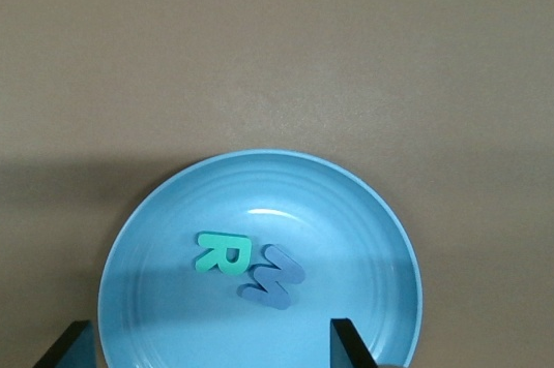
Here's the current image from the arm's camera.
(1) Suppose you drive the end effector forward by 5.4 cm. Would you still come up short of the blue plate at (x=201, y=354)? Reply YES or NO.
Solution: YES
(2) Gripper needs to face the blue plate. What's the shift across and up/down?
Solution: 1.3 cm to the left, 6.6 cm down
